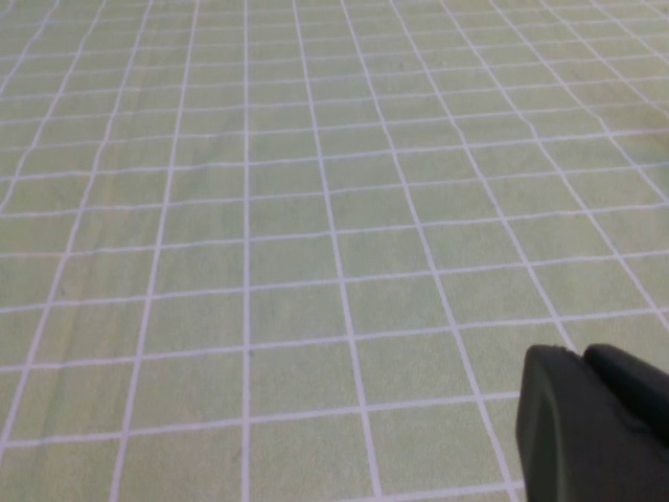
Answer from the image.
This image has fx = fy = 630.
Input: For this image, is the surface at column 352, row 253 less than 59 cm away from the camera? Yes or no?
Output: Yes.
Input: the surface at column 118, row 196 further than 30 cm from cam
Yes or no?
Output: Yes.
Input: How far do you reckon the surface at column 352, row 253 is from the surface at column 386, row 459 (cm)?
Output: 13.1 cm or so.
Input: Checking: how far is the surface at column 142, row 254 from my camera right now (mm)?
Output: The surface at column 142, row 254 sits about 358 mm away.
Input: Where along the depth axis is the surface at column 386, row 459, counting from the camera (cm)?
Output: The depth is 25.3 cm.
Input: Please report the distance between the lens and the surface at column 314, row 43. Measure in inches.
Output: Close to 23.1 in.
